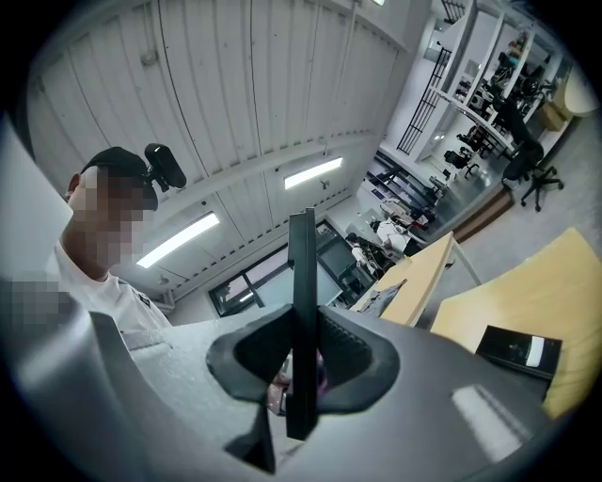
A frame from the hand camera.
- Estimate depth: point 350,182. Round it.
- Roughly 3.5 meters from the viewpoint.
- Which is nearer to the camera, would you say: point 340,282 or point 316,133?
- I'd say point 316,133.
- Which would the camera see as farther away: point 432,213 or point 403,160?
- Point 403,160 is farther.
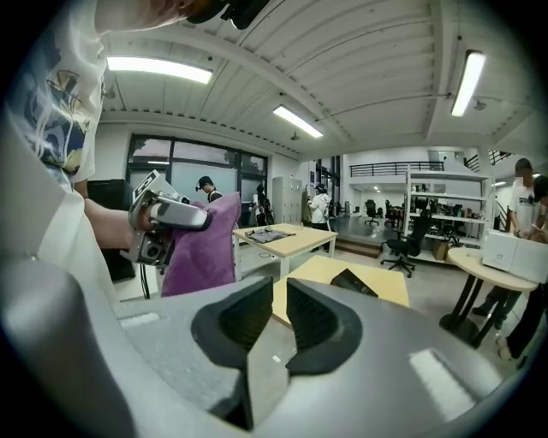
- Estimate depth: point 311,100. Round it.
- Roughly 1.5 meters from the viewpoint.
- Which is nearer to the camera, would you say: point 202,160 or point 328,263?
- I'd say point 328,263.
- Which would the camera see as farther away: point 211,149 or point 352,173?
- Point 352,173 is farther.
